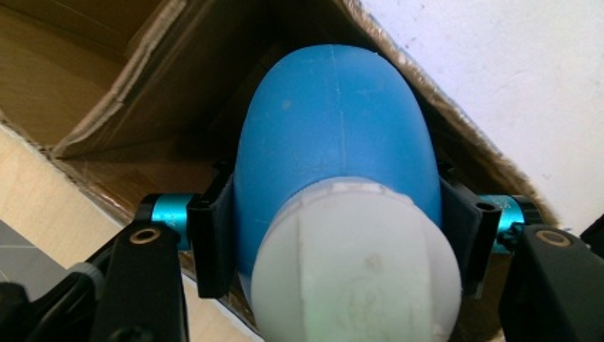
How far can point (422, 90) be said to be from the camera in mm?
91

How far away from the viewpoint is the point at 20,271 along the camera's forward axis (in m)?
1.081

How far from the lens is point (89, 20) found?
19.8 centimetres

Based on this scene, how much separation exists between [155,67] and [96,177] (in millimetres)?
42

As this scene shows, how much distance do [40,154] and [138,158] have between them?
38 millimetres

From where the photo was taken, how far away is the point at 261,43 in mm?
212

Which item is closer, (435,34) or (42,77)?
(42,77)

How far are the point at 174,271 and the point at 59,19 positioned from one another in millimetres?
199

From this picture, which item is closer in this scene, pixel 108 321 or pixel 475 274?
pixel 108 321

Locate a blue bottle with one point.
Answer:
(335,134)

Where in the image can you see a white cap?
(356, 262)

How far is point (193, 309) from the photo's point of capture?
0.976 feet

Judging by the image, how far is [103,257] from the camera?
7.1 centimetres

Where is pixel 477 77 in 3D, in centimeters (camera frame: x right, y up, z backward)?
(14.1, 7.5, -24.7)

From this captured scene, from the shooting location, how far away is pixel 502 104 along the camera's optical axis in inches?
9.84

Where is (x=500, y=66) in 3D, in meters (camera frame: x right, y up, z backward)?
(0.159, 0.084, -0.245)

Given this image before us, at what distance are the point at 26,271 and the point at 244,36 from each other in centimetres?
137.6

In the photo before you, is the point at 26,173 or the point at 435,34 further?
the point at 26,173

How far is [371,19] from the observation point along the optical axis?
87 mm
